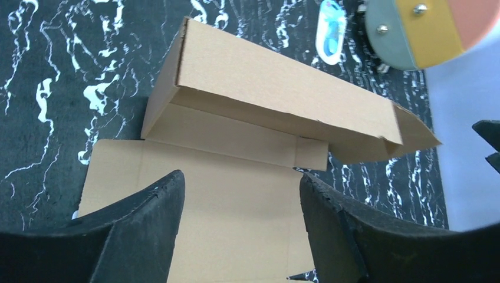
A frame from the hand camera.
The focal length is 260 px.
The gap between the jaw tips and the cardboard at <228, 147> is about 250 mm.
